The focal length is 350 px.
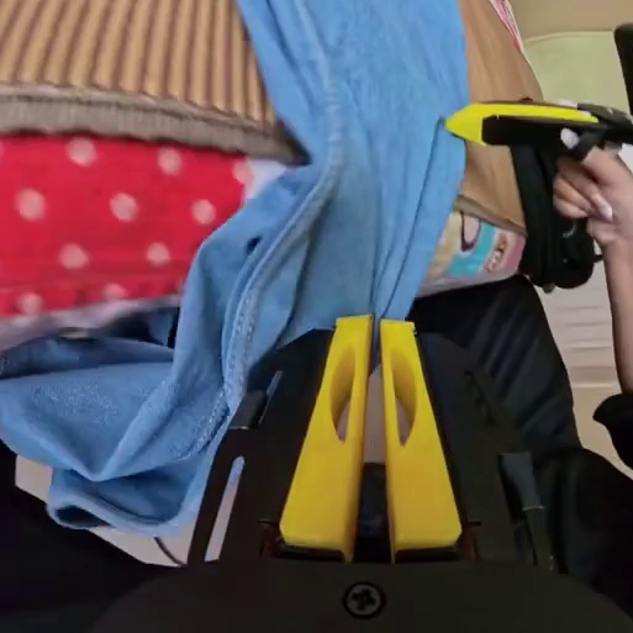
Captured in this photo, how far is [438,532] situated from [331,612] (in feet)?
0.089

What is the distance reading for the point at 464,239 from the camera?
32.9 centimetres

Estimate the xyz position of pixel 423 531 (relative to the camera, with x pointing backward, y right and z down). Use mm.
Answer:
(-59, 20, 43)

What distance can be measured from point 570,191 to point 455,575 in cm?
29.9

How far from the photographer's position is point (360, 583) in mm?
47

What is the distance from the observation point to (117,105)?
0.317 feet

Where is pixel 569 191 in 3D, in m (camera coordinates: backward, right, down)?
(-0.227, 0.204, -0.107)

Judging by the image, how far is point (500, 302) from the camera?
1.636 ft

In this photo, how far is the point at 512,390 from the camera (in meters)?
0.426

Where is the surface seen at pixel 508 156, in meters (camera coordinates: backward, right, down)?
(-0.435, 0.277, -0.245)

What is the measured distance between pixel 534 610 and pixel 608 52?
255.0cm

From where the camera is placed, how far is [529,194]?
1.452 feet

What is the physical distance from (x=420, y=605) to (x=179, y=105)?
0.514ft

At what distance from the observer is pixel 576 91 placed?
1386 mm

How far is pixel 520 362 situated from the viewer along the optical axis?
44.7cm

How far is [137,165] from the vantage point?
112 millimetres
